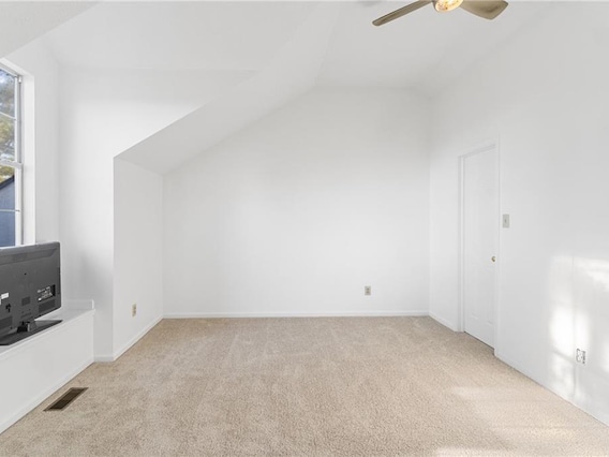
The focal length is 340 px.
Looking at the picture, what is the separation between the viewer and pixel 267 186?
4469 millimetres

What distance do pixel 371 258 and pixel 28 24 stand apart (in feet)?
12.9

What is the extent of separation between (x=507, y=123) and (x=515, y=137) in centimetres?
18

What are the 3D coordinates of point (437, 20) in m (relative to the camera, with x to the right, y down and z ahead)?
(1.12, -1.74, 2.92)

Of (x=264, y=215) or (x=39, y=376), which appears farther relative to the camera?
(x=264, y=215)

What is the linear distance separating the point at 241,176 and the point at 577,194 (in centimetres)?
339

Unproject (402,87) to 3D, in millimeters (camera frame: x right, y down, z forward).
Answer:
(1258, -1817, 4470)

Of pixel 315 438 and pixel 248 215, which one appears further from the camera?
pixel 248 215

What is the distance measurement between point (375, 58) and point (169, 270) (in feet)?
11.5

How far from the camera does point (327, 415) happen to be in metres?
2.19

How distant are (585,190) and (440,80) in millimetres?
2307

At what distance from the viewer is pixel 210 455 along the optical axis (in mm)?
1798

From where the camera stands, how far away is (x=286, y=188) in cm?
449

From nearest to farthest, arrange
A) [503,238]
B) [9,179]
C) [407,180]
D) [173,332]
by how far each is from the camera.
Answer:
[9,179]
[503,238]
[173,332]
[407,180]

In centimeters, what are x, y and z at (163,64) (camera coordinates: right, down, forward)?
(-127, -147, 304)

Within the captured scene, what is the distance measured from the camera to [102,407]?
2.24 meters

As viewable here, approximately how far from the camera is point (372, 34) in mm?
3137

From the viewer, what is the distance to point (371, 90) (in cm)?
452

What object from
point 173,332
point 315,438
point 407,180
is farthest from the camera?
point 407,180

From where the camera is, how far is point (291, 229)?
14.8 ft

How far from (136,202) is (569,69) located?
12.6 ft

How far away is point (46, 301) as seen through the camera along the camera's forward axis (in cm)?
254

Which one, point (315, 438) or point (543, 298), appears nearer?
point (315, 438)
